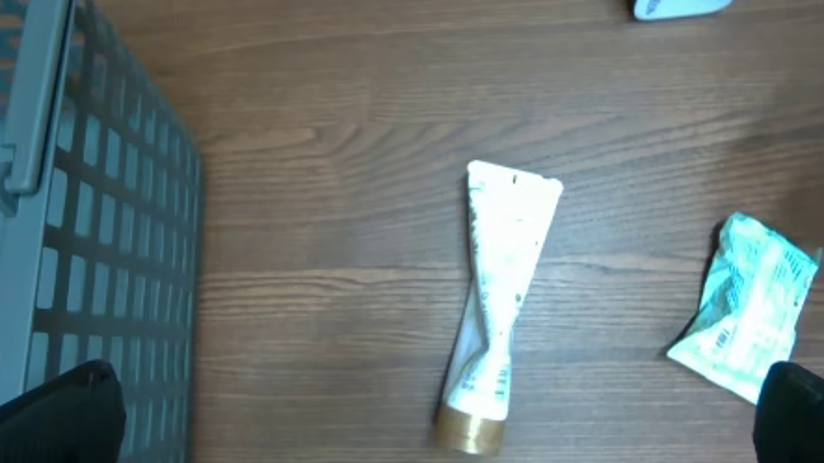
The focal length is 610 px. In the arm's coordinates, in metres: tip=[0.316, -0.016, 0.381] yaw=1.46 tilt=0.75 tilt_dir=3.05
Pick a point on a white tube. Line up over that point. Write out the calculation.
White tube: pixel (514, 196)
Spot straight below the gripper: (435, 371)
Error right in the image ≈ 0.061 m
Error up in the image ≈ 0.131 m
Image right, in the arm's axes = (cos(yaw), sin(yaw)) = (cos(1.46), sin(1.46)) = (0.111, 0.994)
Image up, in the arm's axes = (-sin(yaw), cos(yaw)) = (-0.994, 0.111)
Move = error right × image right + error up × image up = 0.061 × (0.111, 0.994) + 0.131 × (-0.994, 0.111) = (-0.123, 0.075) m
New position = tip + move = (0.316, -0.016) + (-0.123, 0.075) = (0.193, 0.059) m
Distance to move = √((-0.123)² + 0.075²) = 0.144 m
Already lined up (within 0.02 m)? 0.144 ≥ 0.02, so no
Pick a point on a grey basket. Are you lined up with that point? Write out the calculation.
Grey basket: pixel (19, 188)
Spot straight below the gripper: (435, 371)
Error right in the image ≈ -0.156 m
Error up in the image ≈ 0.066 m
Image right, in the arm's axes = (cos(yaw), sin(yaw)) = (cos(1.46), sin(1.46)) = (0.111, 0.994)
Image up, in the arm's axes = (-sin(yaw), cos(yaw)) = (-0.994, 0.111)
Move = error right × image right + error up × image up = -0.156 × (0.111, 0.994) + 0.066 × (-0.994, 0.111) = (-0.083, -0.148) m
New position = tip + move = (0.316, -0.016) + (-0.083, -0.148) = (0.233, -0.164) m
Distance to move = √((-0.083)² + (-0.148)²) = 0.170 m
Lined up (within 0.02 m)? 0.170 ≥ 0.02, so no
